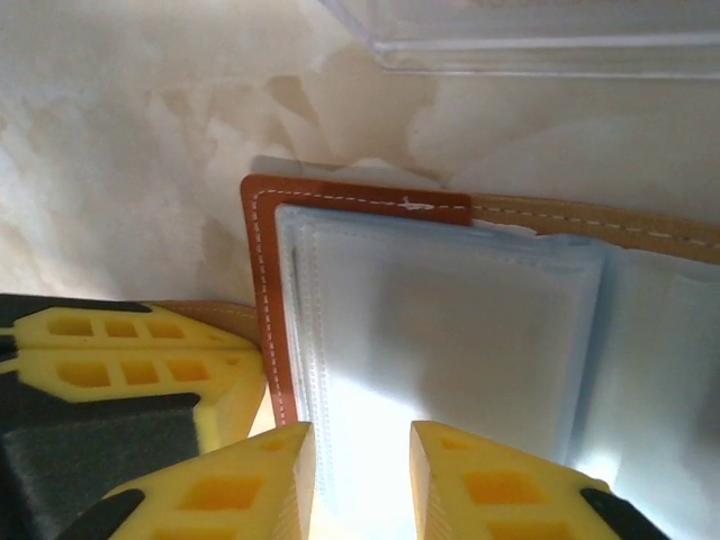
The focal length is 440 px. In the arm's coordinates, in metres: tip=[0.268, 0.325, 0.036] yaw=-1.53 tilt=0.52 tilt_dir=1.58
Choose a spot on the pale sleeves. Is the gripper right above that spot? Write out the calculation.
Pale sleeves: at (450, 326)
Where the gripper would land: (388, 407)
Error right in the picture: about 0.012 m
Error up in the picture: about 0.026 m
Picture right, in the arm's axes = (cos(yaw), sin(yaw)) = (cos(-1.53), sin(-1.53)) = (0.041, -0.999)
Picture up, in the arm's axes = (-sin(yaw), cos(yaw)) = (0.999, 0.041)
Move = error right * picture right + error up * picture up = 0.012 * (0.041, -0.999) + 0.026 * (0.999, 0.041) = (0.026, -0.011) m
Target = tip + move = (0.268, 0.325) + (0.026, -0.011) = (0.294, 0.314) m
Length of the move = sqrt(0.026^2 + (-0.011)^2) = 0.028 m
Lined up (within 0.02 m)? 0.028 >= 0.02, so no
